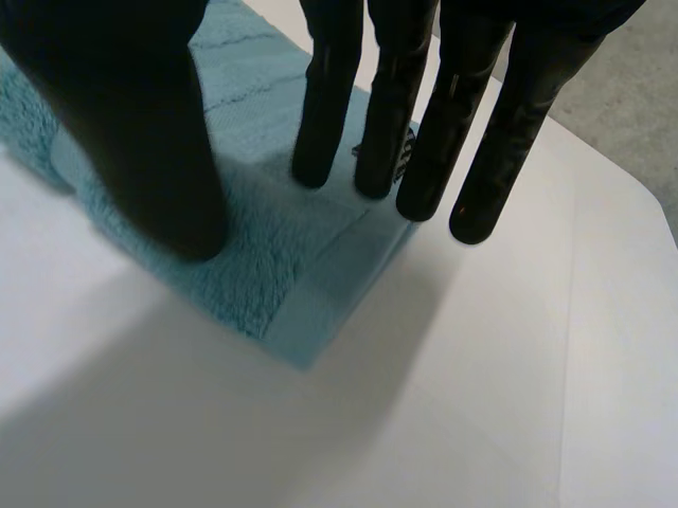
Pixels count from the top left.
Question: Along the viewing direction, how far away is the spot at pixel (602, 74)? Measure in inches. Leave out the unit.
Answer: 20.3

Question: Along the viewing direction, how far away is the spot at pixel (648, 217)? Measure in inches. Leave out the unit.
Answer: 17.4

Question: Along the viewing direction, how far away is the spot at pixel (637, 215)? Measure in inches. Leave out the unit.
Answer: 16.7

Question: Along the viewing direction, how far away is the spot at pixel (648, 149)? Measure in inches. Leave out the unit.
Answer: 20.9

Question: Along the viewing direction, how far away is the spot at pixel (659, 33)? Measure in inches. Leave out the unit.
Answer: 18.8

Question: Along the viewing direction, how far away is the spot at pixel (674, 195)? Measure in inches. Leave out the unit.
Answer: 21.2

